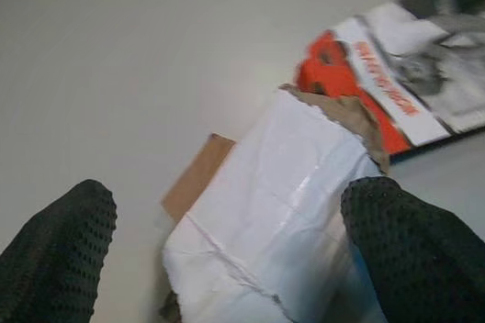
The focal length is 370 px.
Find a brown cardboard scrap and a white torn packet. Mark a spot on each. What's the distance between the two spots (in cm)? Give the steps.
Brown cardboard scrap: at (197, 172), depth: about 15.8 cm
White torn packet: at (271, 223), depth: about 10.5 cm
Offset across the image: about 2.6 cm
Depth offset = 15.8 - 10.5 = 5.3 cm
Straight-line distance = sqrt(offset across the image^2 + depth offset^2) = sqrt(2.6^2 + 5.3^2) = 5.9 cm
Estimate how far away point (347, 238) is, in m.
0.104
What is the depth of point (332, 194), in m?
0.106
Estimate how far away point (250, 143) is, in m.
0.122
